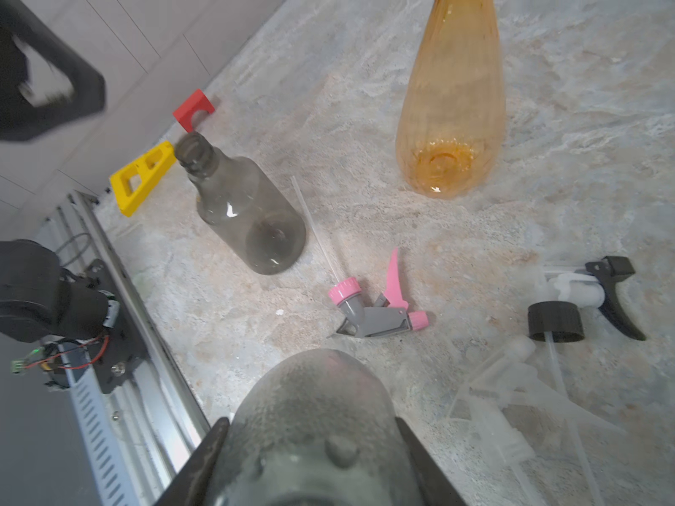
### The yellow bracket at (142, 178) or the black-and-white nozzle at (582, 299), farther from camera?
the yellow bracket

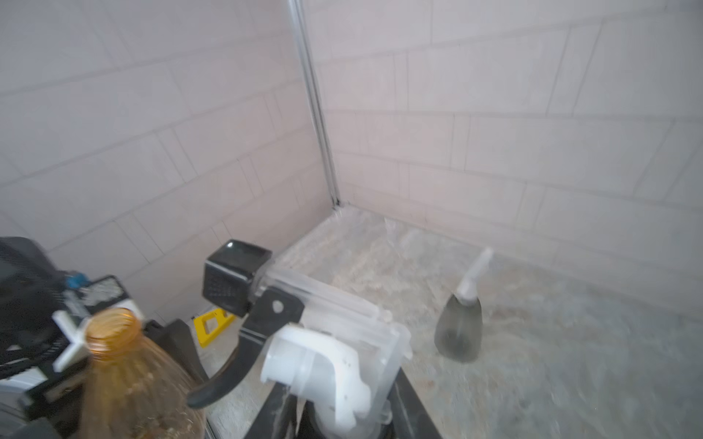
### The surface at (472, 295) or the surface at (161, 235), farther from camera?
the surface at (161, 235)

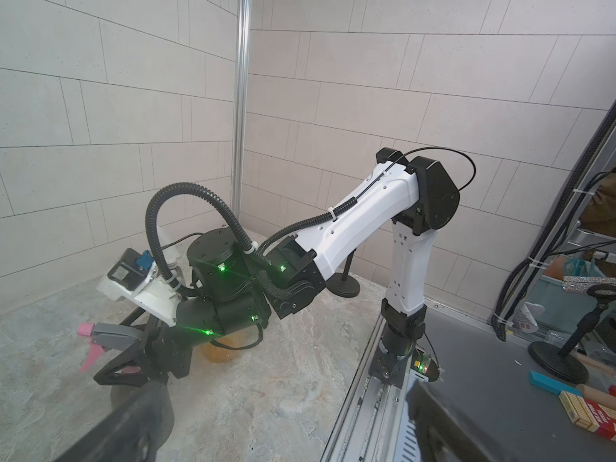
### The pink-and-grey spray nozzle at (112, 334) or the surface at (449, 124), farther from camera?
the surface at (449, 124)

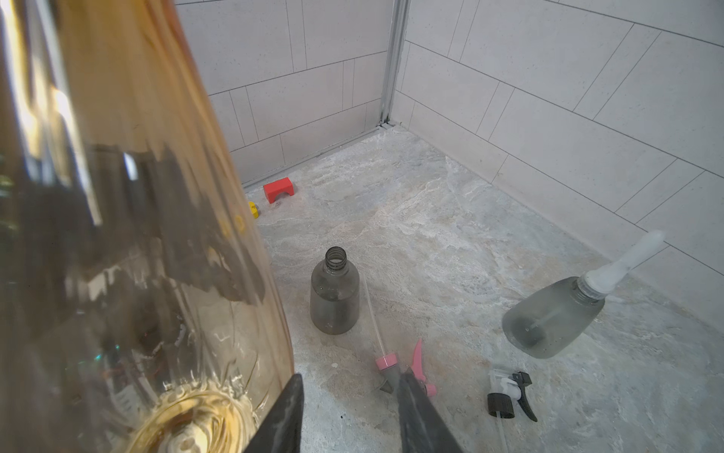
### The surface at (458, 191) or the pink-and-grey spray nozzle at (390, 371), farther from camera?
the surface at (458, 191)

